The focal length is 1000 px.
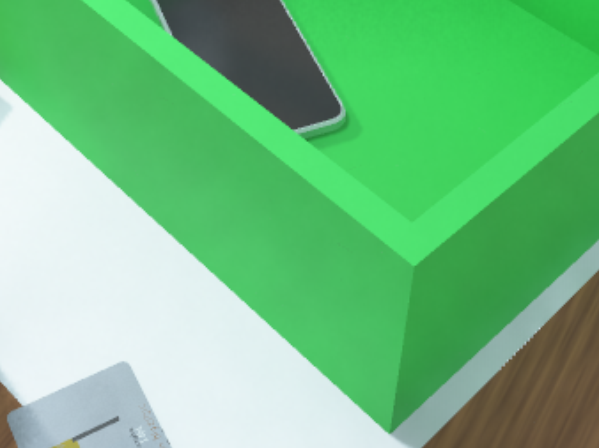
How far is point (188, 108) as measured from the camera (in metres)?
0.38

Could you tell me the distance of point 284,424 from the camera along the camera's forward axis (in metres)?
0.42

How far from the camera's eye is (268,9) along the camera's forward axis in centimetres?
56.0

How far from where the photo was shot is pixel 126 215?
48.5 cm

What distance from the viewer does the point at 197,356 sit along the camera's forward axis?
43.7cm

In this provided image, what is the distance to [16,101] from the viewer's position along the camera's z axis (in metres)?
0.53

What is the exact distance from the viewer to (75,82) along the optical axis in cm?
45.7

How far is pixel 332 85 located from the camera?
53.4 cm

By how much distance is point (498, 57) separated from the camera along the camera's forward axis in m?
0.55
